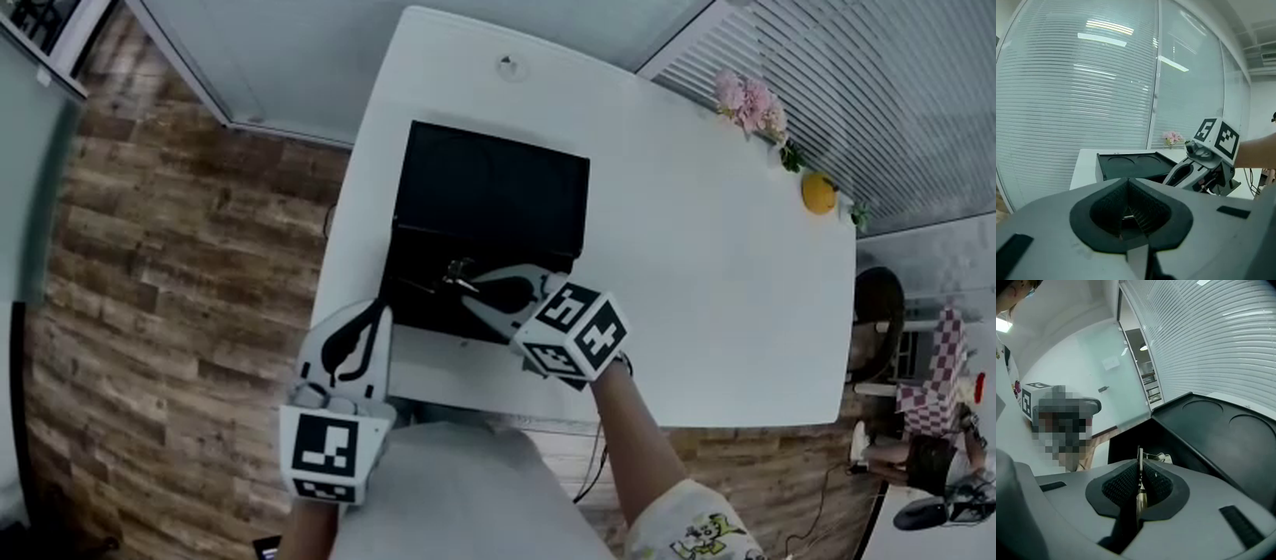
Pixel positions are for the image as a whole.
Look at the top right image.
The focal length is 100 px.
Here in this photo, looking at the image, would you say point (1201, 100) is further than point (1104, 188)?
Yes

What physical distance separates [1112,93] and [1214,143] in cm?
53.7

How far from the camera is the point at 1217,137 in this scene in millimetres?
154

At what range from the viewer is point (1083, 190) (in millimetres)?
74

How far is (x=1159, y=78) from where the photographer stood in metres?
0.610

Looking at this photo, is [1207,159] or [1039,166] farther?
[1039,166]

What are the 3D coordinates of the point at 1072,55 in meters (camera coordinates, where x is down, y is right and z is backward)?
(-0.469, -0.347, -0.379)

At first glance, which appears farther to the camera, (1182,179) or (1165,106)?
(1165,106)

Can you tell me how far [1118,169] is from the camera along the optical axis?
0.879ft

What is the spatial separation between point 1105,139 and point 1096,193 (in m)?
0.533

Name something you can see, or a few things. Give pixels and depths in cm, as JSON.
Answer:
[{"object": "container", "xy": [1130, 161], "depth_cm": 32.5}]

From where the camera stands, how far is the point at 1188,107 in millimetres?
786

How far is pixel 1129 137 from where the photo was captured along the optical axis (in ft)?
2.100

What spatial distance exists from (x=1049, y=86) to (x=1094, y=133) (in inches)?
14.58

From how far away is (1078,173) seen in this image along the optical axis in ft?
1.011

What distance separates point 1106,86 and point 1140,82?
0.737 ft

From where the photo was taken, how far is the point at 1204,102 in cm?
87.1

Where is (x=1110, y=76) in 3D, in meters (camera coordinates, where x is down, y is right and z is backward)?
(-0.363, -0.143, -0.499)
